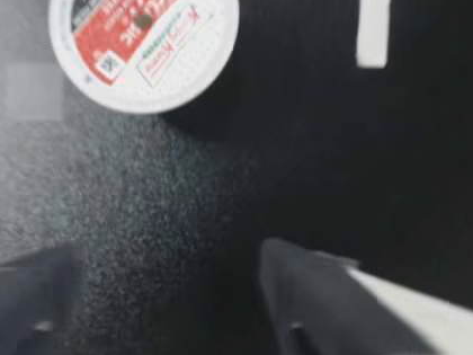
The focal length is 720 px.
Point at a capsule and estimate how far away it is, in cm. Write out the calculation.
Location: (144, 36)
Opposite edges: (53, 46), (233, 46)
Span in pixels = 233 − 53 = 180 px
Real span ≈ 4.8 cm
Depth = focal length × real span / span in pixels = 720 × 4.8 / 180 = 19.2 cm
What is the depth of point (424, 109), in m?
0.22
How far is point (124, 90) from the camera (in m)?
0.19
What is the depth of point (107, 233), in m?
0.23
